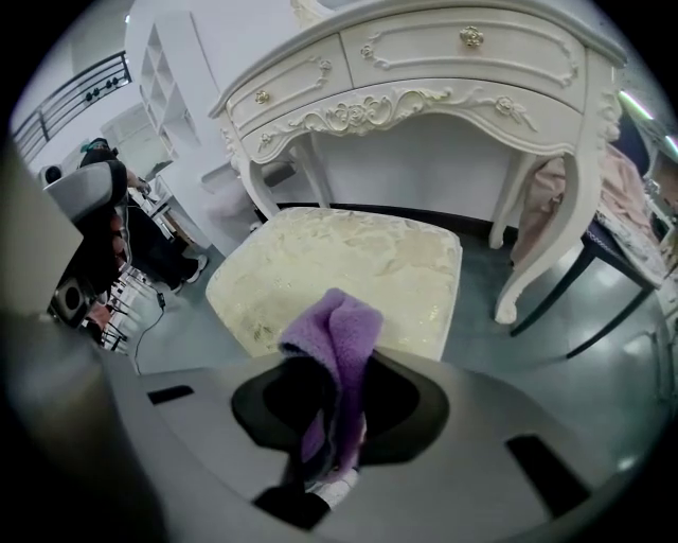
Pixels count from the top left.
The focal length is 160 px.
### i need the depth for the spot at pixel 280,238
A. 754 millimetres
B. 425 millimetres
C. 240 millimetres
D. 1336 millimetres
C. 240 millimetres

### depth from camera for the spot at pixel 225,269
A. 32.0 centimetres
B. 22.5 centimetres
B. 22.5 centimetres

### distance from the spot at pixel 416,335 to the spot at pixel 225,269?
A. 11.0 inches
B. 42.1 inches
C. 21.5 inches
A. 11.0 inches

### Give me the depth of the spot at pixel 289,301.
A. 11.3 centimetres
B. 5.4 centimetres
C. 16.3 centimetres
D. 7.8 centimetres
C. 16.3 centimetres

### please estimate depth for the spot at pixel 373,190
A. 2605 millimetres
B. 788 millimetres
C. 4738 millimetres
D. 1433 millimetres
B. 788 millimetres

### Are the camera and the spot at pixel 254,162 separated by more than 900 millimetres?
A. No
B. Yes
A. No

